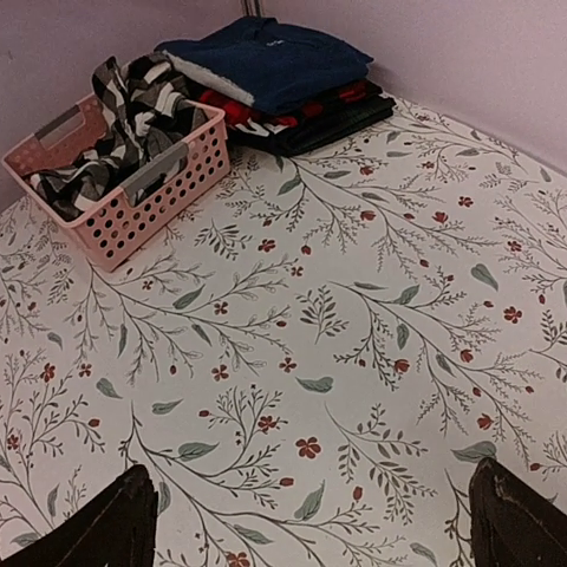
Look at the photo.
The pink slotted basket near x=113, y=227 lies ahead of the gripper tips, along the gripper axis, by 0.288 metres.
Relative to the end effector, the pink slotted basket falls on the left.
